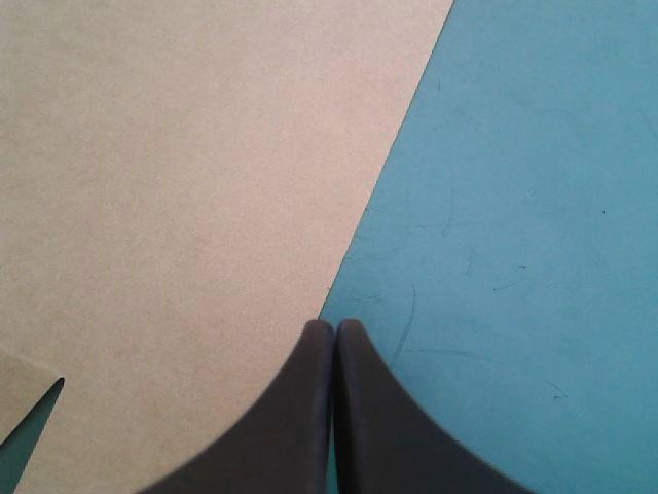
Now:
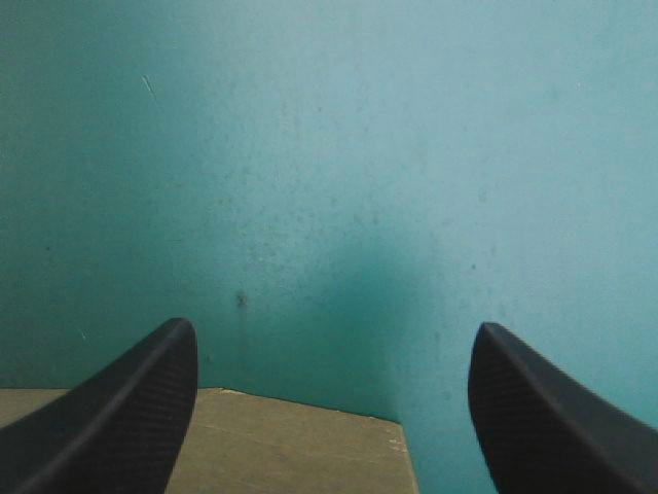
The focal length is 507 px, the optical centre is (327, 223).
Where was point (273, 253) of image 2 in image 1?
out of view
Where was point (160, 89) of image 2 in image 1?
out of view
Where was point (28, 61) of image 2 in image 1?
out of view
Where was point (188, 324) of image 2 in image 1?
on the gripper
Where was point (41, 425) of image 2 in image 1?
on the gripper
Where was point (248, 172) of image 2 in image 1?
out of view
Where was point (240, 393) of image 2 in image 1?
out of view
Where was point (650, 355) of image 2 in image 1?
out of view
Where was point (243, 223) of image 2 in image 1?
out of view
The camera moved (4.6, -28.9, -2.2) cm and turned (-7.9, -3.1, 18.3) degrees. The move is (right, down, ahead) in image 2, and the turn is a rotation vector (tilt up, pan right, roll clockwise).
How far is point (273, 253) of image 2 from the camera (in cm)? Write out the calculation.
Match in image 1: out of view, so can't triangulate
Estimated depth ≈ 29.5 cm
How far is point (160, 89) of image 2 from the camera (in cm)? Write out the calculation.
Match in image 1: out of view, so can't triangulate
Estimated depth ≈ 30.7 cm
